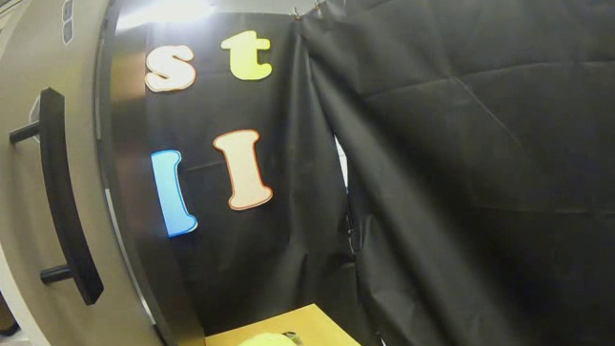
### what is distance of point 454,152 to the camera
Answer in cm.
64.8 cm

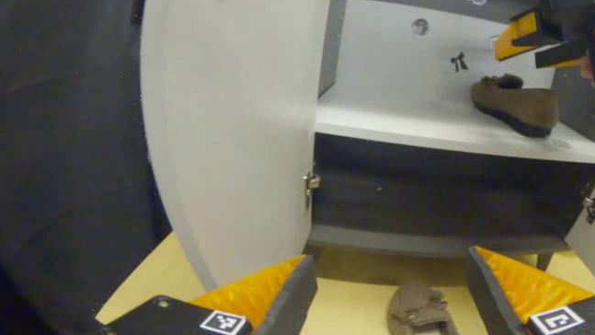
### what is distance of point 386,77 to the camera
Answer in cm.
54.5 cm

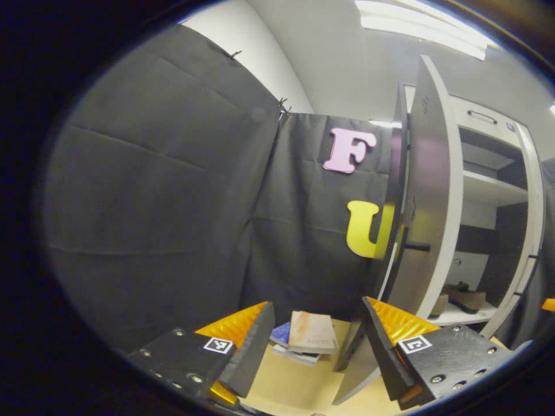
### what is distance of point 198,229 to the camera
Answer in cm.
72.3 cm

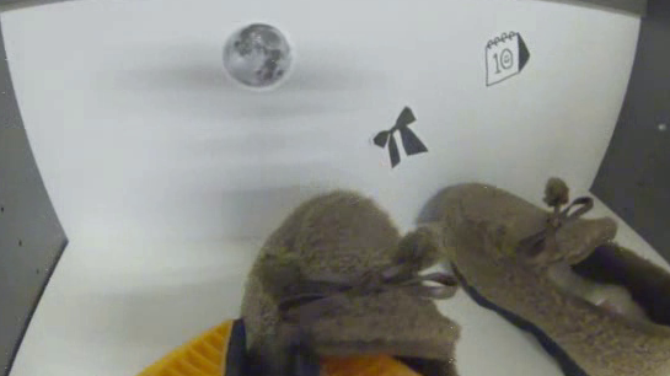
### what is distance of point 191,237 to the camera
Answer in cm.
24.4 cm

